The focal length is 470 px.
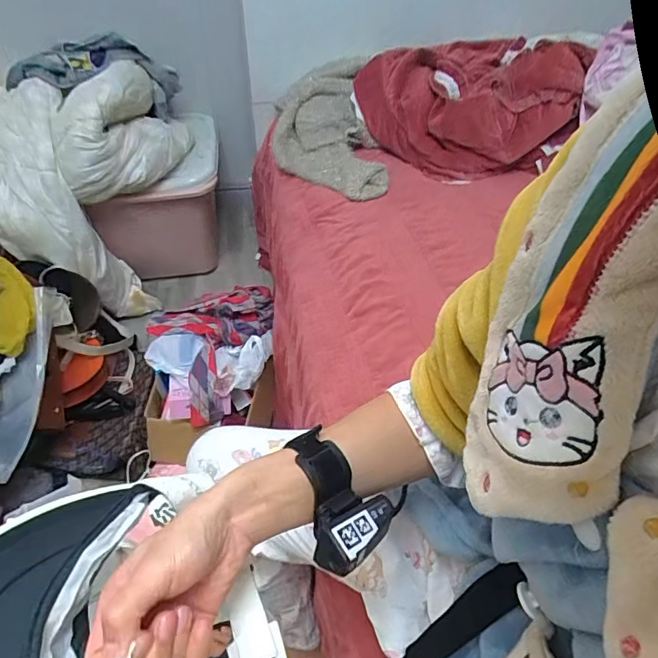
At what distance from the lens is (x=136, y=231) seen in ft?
4.540

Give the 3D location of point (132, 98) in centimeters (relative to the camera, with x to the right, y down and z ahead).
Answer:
(-51.0, -59.7, 122.1)

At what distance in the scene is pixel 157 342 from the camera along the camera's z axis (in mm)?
1059

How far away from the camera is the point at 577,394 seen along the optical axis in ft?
0.717

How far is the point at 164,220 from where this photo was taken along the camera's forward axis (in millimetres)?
1409

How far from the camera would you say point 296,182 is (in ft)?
3.512

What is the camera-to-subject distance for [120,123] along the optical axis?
3.869 feet

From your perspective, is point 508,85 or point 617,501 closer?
point 617,501

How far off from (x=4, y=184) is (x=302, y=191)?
709mm

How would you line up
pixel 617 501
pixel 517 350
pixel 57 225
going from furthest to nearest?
1. pixel 57 225
2. pixel 517 350
3. pixel 617 501

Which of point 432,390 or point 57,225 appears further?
point 57,225

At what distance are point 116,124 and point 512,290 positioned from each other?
1201mm

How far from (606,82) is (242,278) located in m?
1.119

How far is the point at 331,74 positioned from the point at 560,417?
1.221m

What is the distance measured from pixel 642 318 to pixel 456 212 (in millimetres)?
867

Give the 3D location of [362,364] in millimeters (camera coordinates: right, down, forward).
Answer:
(54, 57, 757)

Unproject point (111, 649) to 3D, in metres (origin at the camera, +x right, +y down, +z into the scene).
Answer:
(-0.115, 0.170, 0.249)

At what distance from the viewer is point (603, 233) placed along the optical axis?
20.6cm

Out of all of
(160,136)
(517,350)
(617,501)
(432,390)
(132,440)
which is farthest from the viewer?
(160,136)

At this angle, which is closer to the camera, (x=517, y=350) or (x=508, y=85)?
(x=517, y=350)

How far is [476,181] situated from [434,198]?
4.68 inches

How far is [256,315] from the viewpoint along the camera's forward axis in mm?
1117

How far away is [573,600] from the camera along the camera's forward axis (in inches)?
9.84
